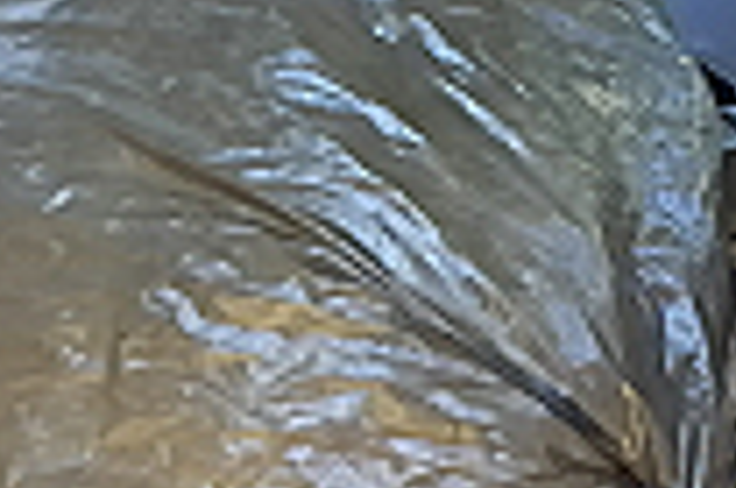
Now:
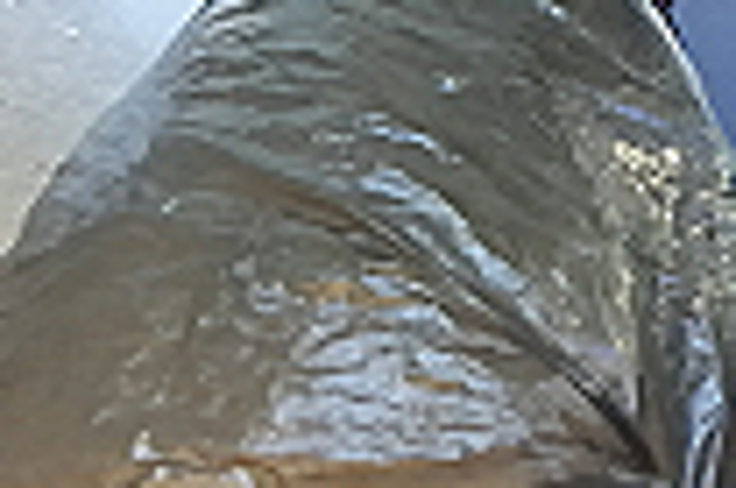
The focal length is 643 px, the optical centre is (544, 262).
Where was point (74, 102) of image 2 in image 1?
out of view
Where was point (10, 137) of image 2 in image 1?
out of view
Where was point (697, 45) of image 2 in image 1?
out of view
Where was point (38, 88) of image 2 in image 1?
out of view
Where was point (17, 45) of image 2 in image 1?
out of view
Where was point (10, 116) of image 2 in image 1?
out of view
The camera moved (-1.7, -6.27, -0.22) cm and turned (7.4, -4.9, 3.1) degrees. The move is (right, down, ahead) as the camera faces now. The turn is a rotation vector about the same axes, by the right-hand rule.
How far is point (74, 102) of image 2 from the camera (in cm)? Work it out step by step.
Match in image 1: out of view, so can't triangulate
Depth ≈ 65.0 cm
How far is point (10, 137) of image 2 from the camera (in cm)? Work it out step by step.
Match in image 1: out of view, so can't triangulate
Depth ≈ 63.1 cm
